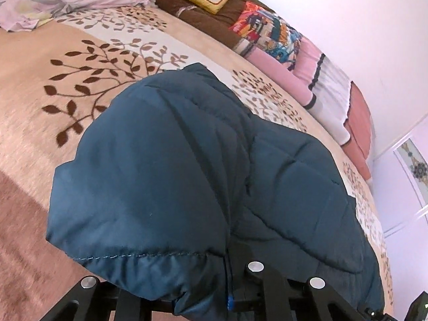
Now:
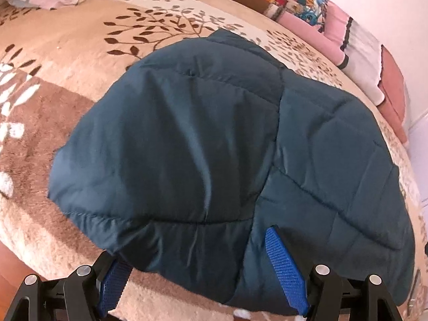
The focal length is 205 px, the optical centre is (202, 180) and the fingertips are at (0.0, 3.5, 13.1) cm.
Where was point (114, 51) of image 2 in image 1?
[49, 106]
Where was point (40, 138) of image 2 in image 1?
out of view
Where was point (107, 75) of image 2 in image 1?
[35, 148]
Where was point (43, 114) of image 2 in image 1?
out of view
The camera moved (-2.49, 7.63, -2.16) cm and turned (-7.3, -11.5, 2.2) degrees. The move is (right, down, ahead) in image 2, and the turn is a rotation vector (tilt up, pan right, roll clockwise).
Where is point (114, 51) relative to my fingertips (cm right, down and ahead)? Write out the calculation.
In image 1: (49, 106)
Lens distortion: too large to triangulate
Estimated depth ≈ 22.6 cm
Right of the camera ≈ -12.5 cm
Down from the camera ≈ -18.3 cm
From the fingertips = (right, down, depth) - fingertips = (-12.5, -18.3, 22.6) - (0.0, 3.5, 13.1) = (-12.5, -21.8, 9.5) cm
Would the fingertips close on that exact spot? no
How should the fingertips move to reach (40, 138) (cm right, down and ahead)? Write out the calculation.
In image 1: out of view, so can't triangulate
Estimated depth ≈ 14.9 cm
Right of the camera ≈ -15.8 cm
Down from the camera ≈ -4.2 cm
From the fingertips = (right, down, depth) - fingertips = (-15.8, -4.2, 14.9) - (0.0, 3.5, 13.1) = (-15.8, -7.7, 1.8) cm
Would the fingertips close on that exact spot? no
